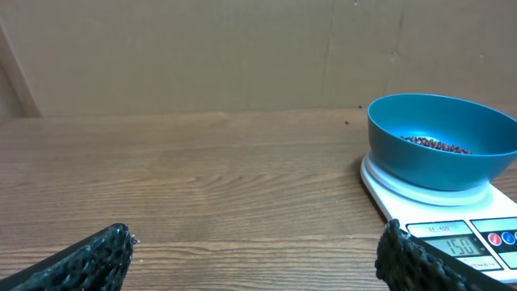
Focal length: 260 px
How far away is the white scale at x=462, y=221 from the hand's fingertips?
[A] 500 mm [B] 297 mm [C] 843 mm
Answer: B
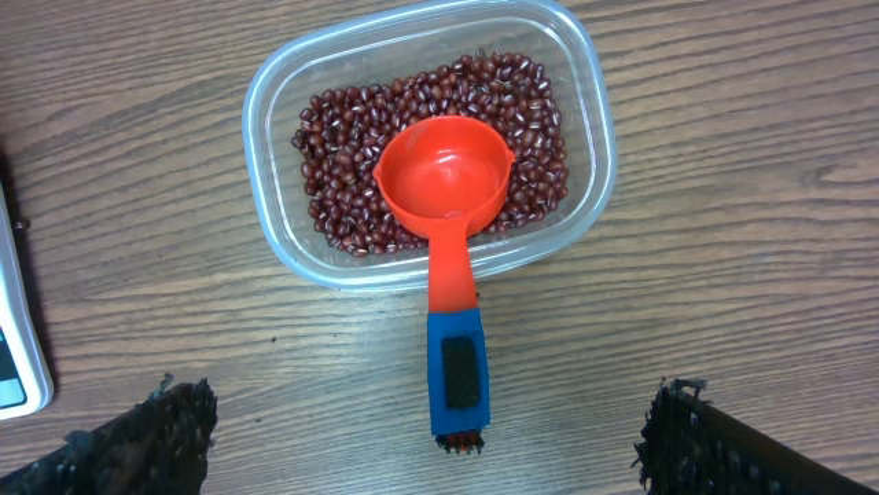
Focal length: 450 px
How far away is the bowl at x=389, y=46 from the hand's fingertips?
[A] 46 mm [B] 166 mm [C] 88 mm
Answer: B
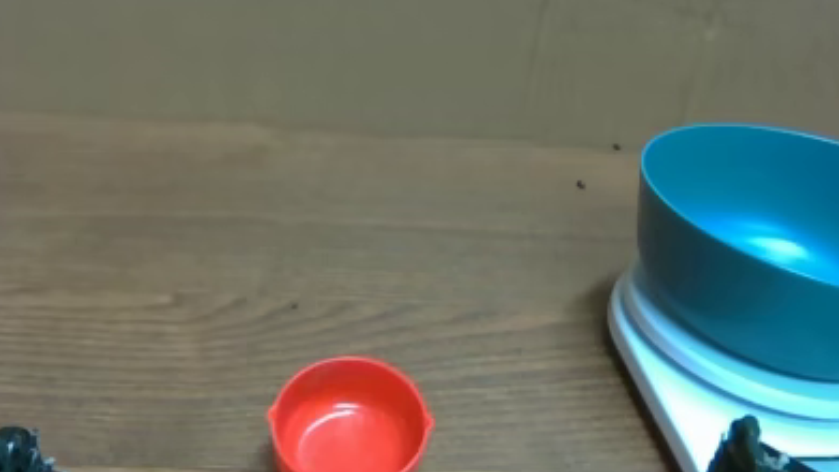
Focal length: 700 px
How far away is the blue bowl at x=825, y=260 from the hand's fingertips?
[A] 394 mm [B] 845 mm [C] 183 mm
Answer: A
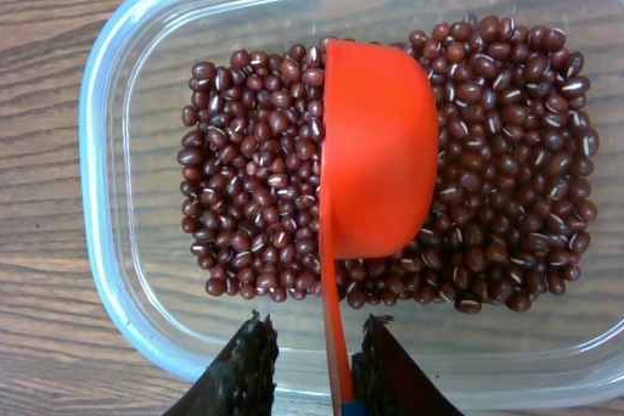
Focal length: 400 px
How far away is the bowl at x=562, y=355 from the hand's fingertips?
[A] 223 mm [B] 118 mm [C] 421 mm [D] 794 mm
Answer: B
